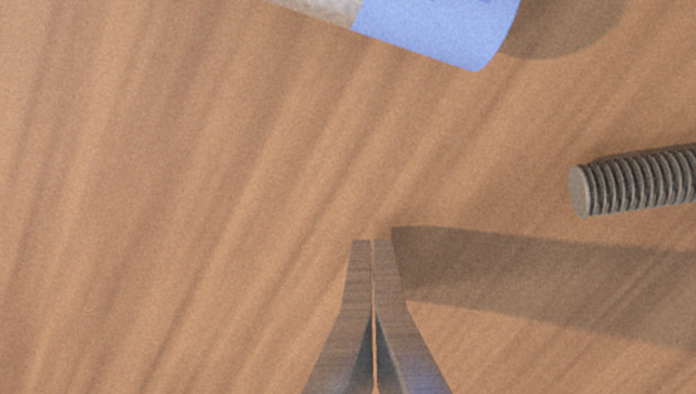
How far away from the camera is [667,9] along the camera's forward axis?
11.0cm

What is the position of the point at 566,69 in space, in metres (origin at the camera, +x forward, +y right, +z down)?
(0.116, 0.045, -0.026)

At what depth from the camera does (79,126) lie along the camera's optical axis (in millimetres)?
121

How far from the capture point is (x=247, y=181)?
128 mm

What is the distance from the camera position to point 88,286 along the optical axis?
14.3 centimetres

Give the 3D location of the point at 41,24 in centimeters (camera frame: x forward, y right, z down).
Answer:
(11.1, -5.8, -3.3)

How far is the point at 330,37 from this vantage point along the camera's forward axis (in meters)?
0.112

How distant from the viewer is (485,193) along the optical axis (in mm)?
130

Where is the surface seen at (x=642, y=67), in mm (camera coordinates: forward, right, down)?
(116, 61, -27)

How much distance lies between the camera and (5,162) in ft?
0.411

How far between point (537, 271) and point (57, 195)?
11.6 cm

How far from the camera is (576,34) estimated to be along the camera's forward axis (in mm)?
112

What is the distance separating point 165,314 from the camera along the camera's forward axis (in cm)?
14.8
